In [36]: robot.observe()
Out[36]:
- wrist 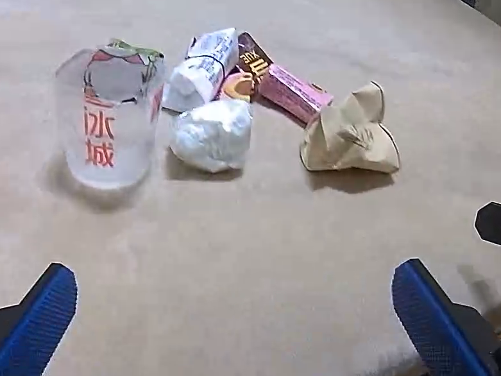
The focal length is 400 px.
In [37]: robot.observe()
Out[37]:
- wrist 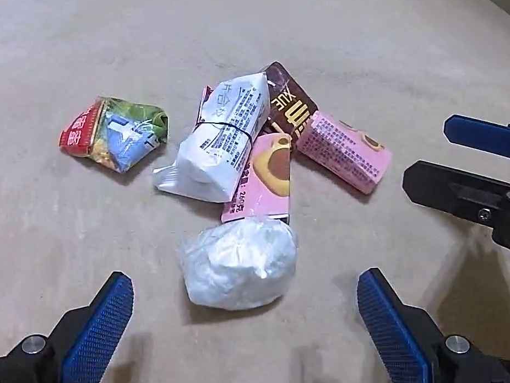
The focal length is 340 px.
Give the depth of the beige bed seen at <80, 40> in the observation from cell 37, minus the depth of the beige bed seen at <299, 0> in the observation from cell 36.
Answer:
-30.5 centimeters
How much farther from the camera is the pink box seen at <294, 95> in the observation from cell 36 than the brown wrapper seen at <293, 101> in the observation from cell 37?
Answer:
10.3 centimeters
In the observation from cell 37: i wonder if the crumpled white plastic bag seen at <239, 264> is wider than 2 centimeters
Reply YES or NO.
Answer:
YES
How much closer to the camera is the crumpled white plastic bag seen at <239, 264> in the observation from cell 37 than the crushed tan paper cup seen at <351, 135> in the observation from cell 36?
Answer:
14.1 centimeters
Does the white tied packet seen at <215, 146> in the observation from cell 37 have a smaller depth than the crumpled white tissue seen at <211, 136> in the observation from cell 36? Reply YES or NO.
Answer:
YES
